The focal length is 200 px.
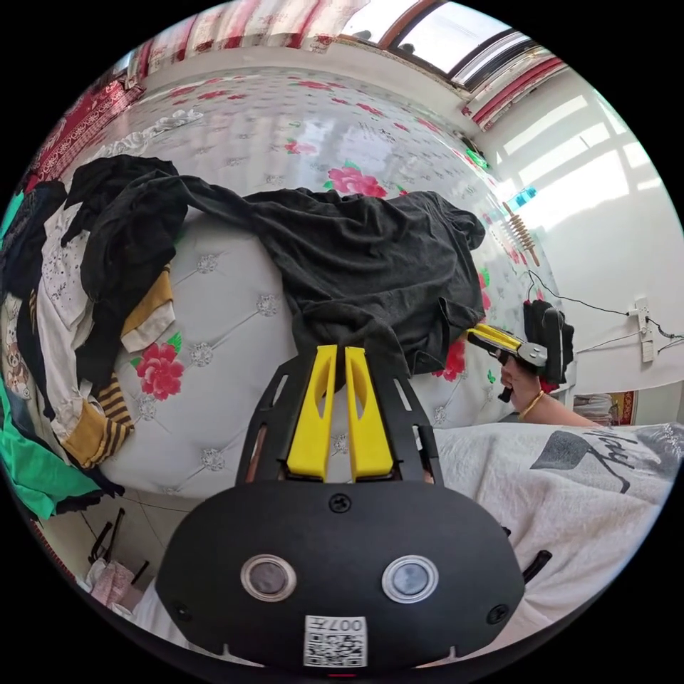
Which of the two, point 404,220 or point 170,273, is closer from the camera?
point 170,273

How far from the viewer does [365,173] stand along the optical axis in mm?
400

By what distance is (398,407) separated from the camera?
0.268ft

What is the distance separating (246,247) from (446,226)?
0.474 metres

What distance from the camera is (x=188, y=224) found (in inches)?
9.42

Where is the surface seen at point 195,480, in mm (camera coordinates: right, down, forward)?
(-213, 189, 199)

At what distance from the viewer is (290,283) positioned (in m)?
0.289

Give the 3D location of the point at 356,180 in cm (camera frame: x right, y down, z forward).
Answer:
(2.8, -40.2, 38.3)

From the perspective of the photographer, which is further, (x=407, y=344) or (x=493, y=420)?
(x=493, y=420)

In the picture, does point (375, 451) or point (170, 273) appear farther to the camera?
point (170, 273)

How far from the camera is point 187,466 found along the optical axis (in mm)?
198

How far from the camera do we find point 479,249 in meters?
0.515

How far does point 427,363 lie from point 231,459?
336 mm

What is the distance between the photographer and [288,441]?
6.7cm

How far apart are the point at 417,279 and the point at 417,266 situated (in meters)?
0.033

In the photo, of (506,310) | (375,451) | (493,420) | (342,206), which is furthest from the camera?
(506,310)

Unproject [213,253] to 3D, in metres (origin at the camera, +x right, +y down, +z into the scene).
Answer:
(-0.206, -0.148, 0.253)

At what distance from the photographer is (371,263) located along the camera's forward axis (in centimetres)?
33.9

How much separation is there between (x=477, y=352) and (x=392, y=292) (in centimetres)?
27.8

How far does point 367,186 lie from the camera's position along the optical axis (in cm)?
39.1

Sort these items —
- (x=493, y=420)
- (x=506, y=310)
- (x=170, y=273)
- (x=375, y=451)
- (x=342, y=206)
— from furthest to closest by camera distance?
(x=506, y=310)
(x=493, y=420)
(x=342, y=206)
(x=170, y=273)
(x=375, y=451)

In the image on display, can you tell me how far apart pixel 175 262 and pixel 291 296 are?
0.664 ft

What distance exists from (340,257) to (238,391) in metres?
0.261
